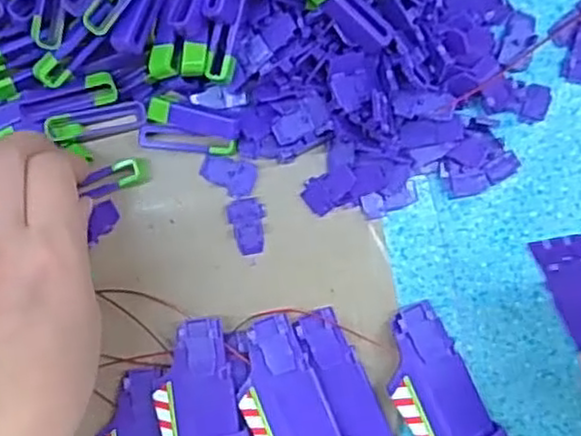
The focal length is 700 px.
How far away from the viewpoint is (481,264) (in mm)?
339

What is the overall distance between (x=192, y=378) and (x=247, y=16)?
167 mm

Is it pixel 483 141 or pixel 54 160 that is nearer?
pixel 54 160

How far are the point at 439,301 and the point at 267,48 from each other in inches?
5.62

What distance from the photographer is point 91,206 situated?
1.058 feet

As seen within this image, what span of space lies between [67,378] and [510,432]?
20.7cm

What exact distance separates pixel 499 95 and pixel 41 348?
0.229 metres

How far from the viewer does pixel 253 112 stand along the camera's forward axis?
0.329 meters

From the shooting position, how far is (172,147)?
33.3 centimetres

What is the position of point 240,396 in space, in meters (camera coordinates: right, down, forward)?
(-0.024, 0.084, 0.326)

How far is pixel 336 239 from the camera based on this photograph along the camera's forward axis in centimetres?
33.8

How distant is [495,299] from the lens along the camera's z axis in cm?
34.0

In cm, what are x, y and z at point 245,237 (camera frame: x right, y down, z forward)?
(-2.3, 0.9, 33.6)

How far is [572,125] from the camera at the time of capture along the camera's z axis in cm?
34.1

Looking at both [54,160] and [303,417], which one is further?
[303,417]

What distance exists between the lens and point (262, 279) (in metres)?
0.340

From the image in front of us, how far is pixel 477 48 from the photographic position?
1.065 ft

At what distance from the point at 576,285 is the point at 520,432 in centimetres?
10.2

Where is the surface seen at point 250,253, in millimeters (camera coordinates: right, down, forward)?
(-20, 17, 337)

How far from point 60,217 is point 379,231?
0.150 meters
